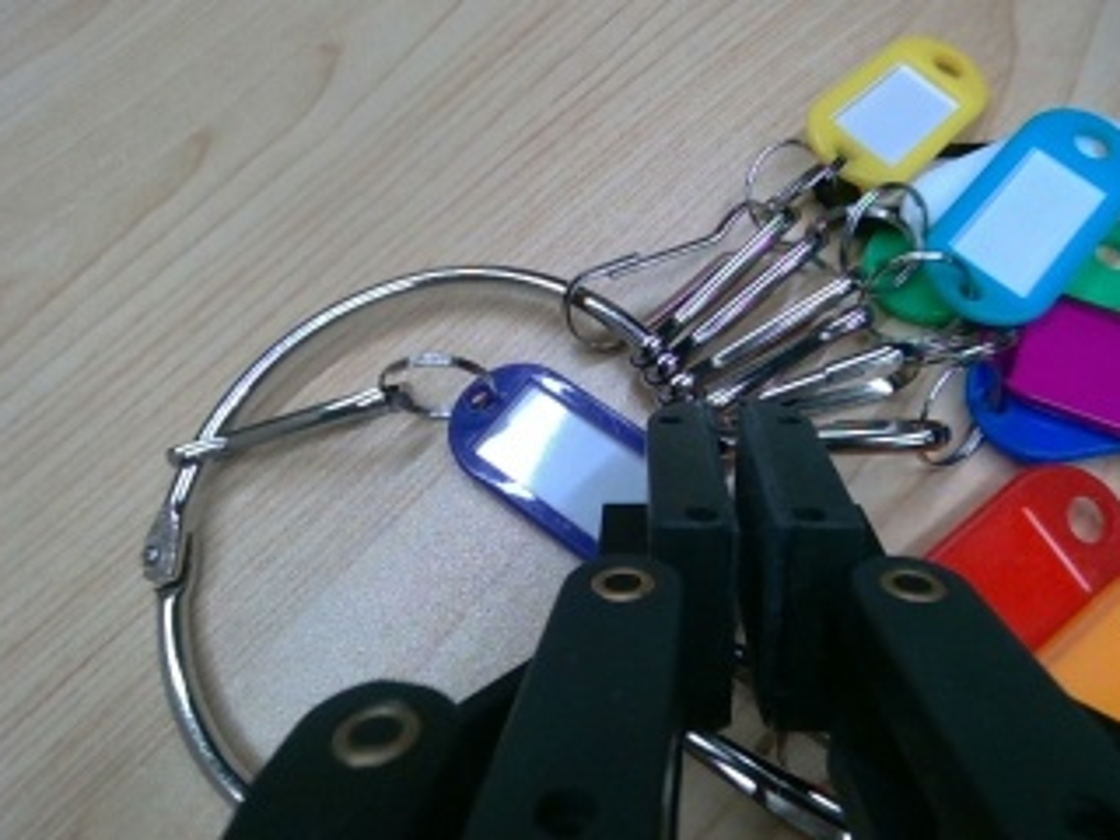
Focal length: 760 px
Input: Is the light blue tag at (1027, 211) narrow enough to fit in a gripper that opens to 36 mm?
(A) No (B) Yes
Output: B
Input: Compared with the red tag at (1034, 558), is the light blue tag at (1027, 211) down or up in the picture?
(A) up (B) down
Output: A
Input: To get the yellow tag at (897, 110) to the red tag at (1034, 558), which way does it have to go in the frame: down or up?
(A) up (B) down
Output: B
